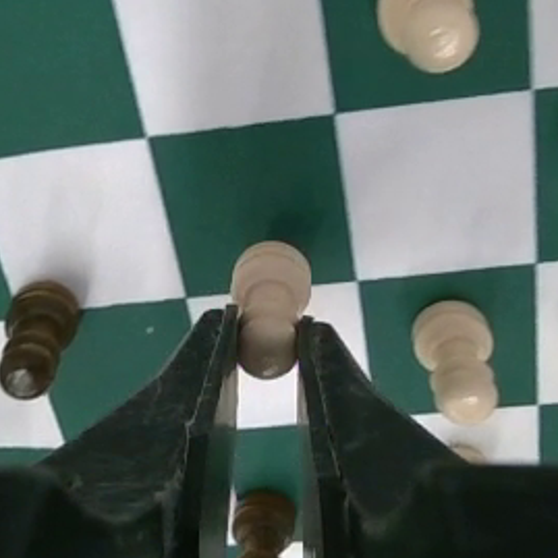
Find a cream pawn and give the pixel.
(272, 283)
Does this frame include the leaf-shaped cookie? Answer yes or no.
no
